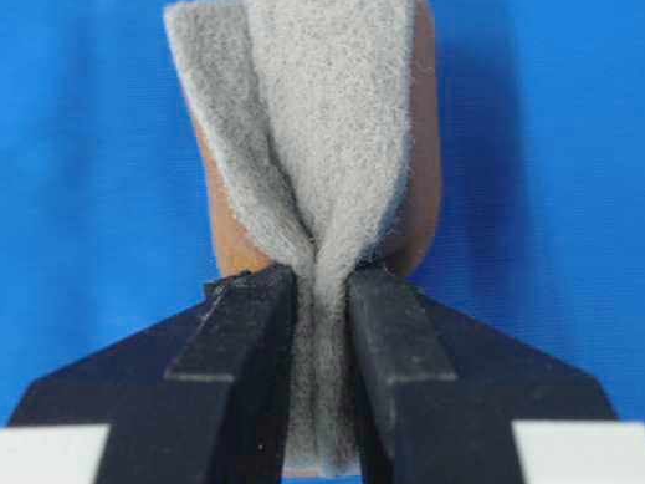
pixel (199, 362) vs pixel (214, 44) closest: Pixel (199, 362)
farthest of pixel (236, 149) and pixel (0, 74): Pixel (0, 74)
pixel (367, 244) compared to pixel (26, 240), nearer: Pixel (367, 244)
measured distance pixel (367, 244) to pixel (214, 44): 51mm
